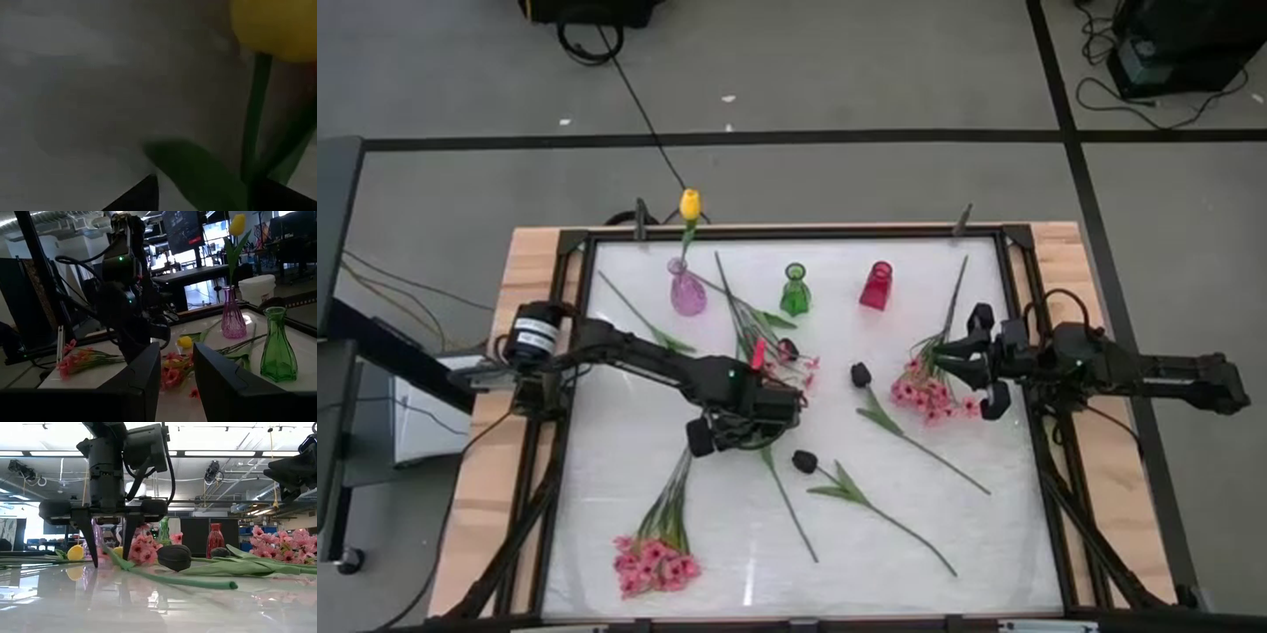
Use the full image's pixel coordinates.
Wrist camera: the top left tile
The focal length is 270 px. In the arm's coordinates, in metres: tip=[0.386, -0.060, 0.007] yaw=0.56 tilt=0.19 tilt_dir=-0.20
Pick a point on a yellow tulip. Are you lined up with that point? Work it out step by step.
Yellow tulip: at (300, 23)
Spot straight below the gripper: (204, 177)
Gap right in the picture ~ 0.018 m
Gap up in the picture ~ 0.063 m
Picture right, in the arm's axes = (cos(yaw), sin(yaw)) = (cos(0.56), sin(0.56)) = (0.847, 0.531)
Picture up, in the arm's axes = (-sin(yaw), cos(yaw)) = (-0.531, 0.847)
Move = gap right * picture right + gap up * picture up = 0.018 * (0.847, 0.531) + 0.063 * (-0.531, 0.847) = (-0.018, 0.063) m
New position = tip + move = (0.386, -0.060) + (-0.018, 0.063) = (0.368, 0.003) m
Distance to move = sqrt((-0.018)**2 + 0.063**2) = 0.066 m
Lined up (within 0.02 m)? 0.066 >= 0.02, so no
